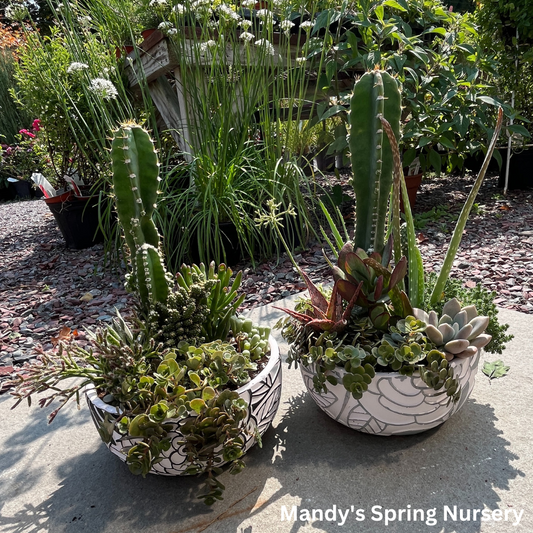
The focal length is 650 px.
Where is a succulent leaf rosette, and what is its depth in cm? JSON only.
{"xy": [455, 329], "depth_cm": 83.2}
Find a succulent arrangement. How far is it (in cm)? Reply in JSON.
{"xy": [163, 345], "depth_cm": 85.5}
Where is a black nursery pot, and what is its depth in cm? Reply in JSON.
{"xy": [77, 219], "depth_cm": 206.8}
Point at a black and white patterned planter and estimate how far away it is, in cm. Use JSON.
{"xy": [175, 455], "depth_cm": 77.8}
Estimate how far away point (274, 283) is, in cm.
158.8
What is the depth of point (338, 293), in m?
0.874
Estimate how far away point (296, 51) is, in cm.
200.8
